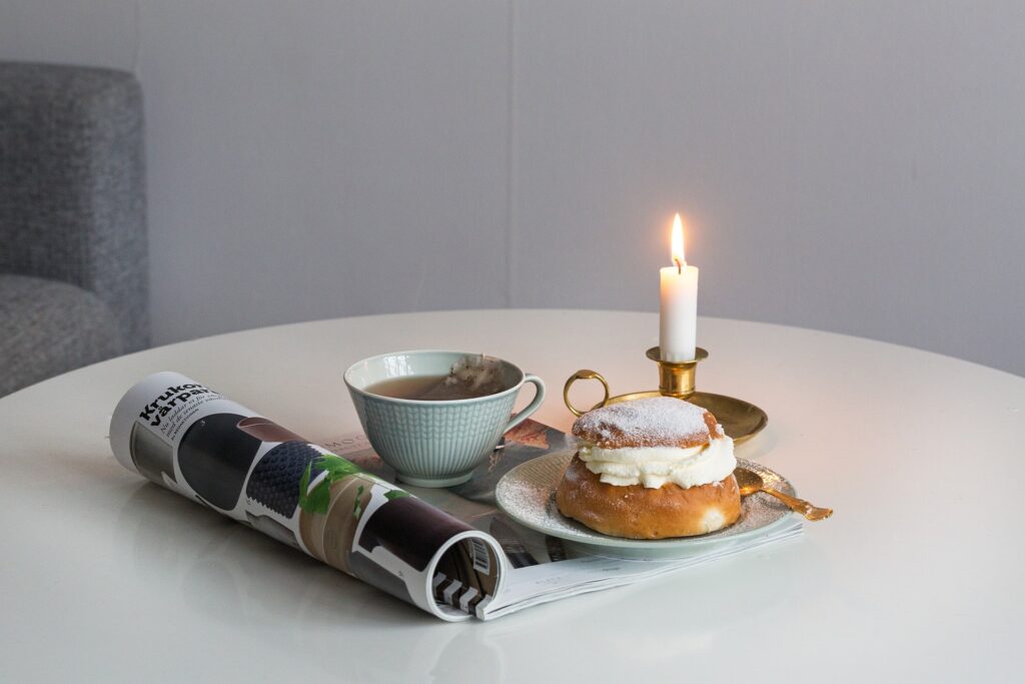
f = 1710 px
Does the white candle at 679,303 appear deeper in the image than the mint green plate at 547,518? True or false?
True

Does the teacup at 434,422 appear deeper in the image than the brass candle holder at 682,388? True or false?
False

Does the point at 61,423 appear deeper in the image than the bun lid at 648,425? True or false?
True

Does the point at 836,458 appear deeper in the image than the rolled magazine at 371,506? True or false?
True

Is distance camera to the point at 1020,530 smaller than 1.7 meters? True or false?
True

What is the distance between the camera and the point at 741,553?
I'd estimate 91.3 centimeters.

